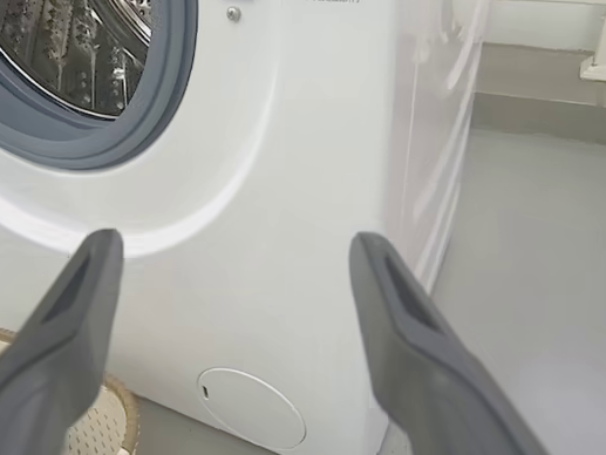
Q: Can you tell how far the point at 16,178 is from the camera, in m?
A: 0.498 m
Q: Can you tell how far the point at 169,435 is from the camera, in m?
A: 0.593 m
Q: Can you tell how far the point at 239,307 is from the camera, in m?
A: 0.448 m
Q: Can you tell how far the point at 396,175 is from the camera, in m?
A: 0.357 m
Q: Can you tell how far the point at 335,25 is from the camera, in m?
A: 0.294 m
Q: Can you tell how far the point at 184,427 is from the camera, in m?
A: 0.600 m
